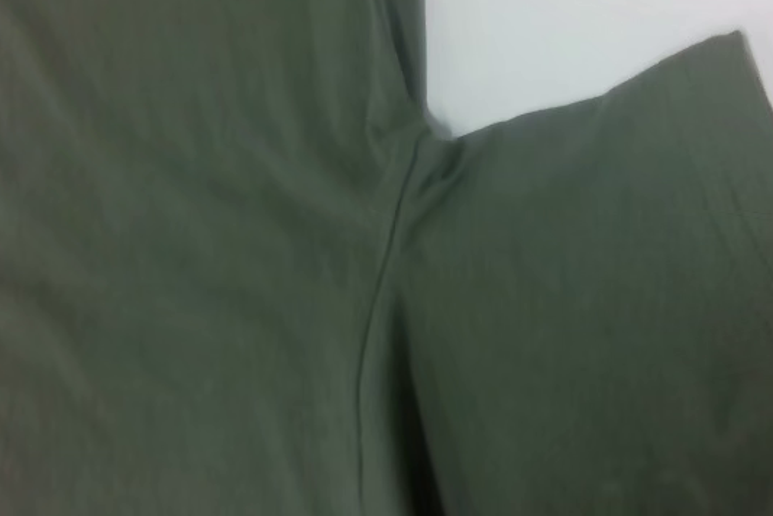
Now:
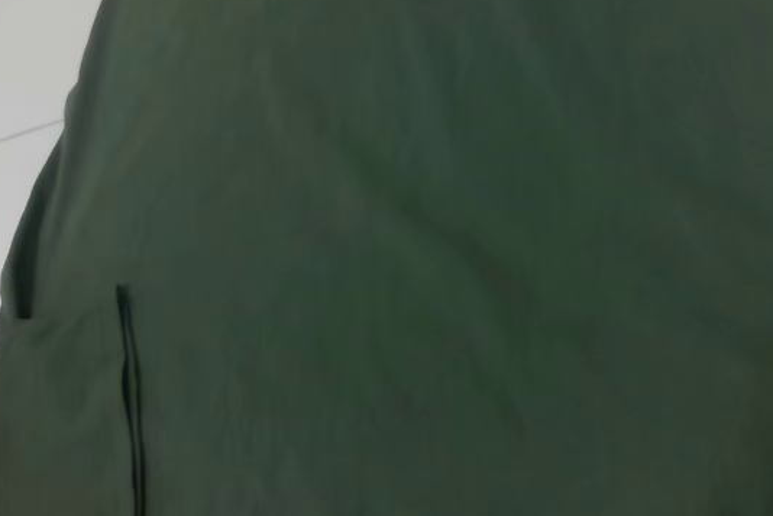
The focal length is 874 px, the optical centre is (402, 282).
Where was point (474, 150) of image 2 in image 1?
[26, 201]
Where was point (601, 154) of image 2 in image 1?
[119, 175]
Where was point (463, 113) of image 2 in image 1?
[11, 169]
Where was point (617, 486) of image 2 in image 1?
[187, 470]
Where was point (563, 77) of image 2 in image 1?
[78, 112]
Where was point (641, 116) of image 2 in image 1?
[140, 131]
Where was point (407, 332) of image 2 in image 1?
[12, 393]
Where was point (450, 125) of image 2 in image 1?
[4, 184]
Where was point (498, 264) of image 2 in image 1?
[66, 303]
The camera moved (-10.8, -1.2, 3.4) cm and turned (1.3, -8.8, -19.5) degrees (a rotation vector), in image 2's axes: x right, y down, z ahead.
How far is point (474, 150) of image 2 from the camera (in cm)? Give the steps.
Match in image 1: (26, 201)
Lens distortion: small
With the camera's turn undone = (26, 201) rotated by (-1.3, 8.8, 19.5) degrees = (217, 131)
Parallax in x = 217 − 474 = -257 px
Pixels from centre = 217 − 402 = -185 px
Depth = (focal length × move right − pixels from centre × move ahead) ÷ parallax = (874 × (-10.8) − (-185) × 3.4) ÷ (-257) = (-9439.2 − (-629)) ÷ (-257) = -8810.2 ÷ (-257) = 34.3 cm
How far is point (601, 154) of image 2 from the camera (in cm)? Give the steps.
Match in image 1: (119, 175)
Lens distortion: small
With the camera's turn undone = (119, 175) rotated by (-1.3, 8.8, 19.5) degrees = (306, 135)
Parallax in x = 306 − 601 = -295 px
Pixels from centre = 306 − 402 = -96 px
Depth = (focal length × move right − pixels from centre × move ahead) ÷ parallax = (874 × (-10.8) − (-96) × 3.4) ÷ (-295) = (-9439.2 − (-326.4)) ÷ (-295) = -9112.8 ÷ (-295) = 30.9 cm
